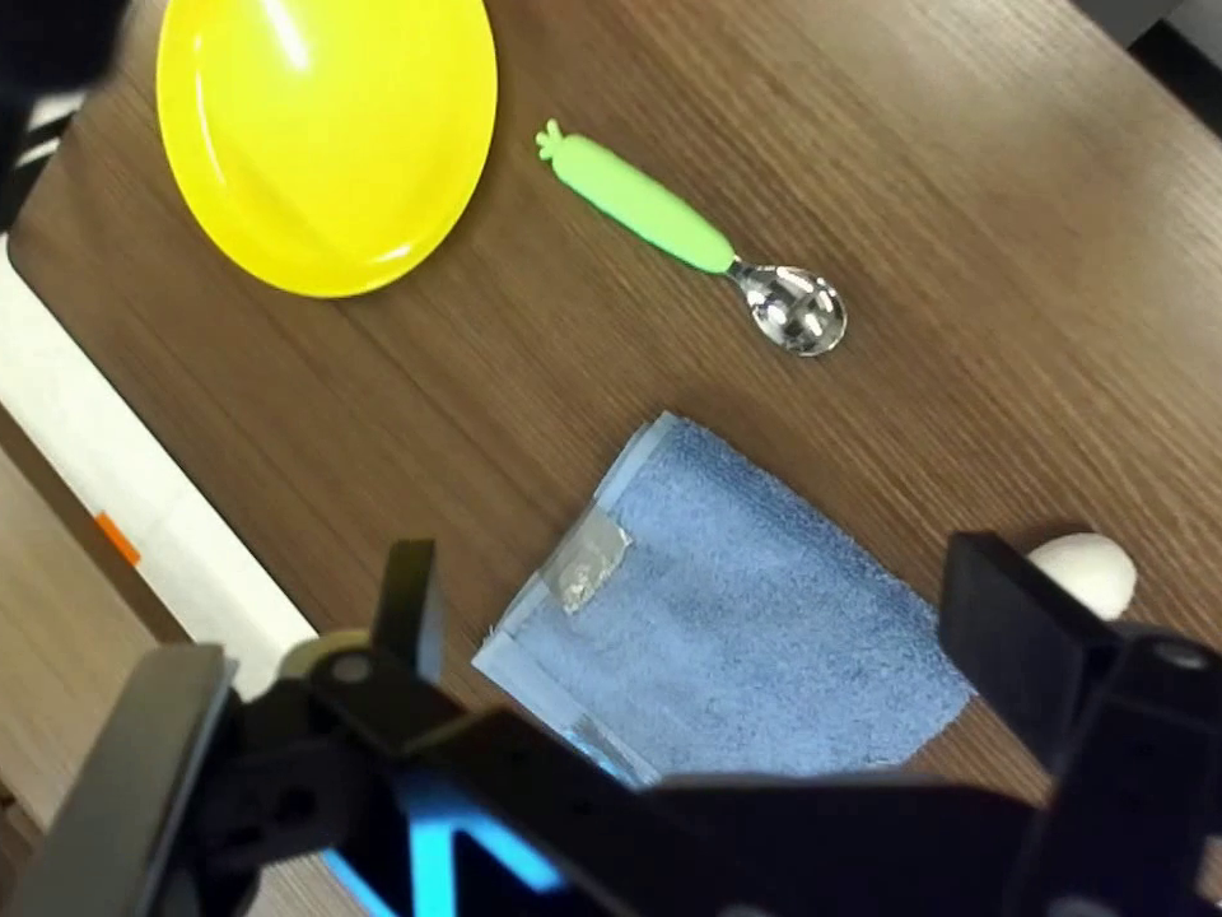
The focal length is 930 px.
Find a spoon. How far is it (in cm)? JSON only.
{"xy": [794, 303], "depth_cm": 36.5}
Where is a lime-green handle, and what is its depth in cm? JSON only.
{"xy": [619, 189], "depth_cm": 39.6}
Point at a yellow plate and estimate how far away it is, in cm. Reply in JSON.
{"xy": [325, 93], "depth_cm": 44.9}
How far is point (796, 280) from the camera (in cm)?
37.0
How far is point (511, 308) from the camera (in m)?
0.44
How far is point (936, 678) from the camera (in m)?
0.38
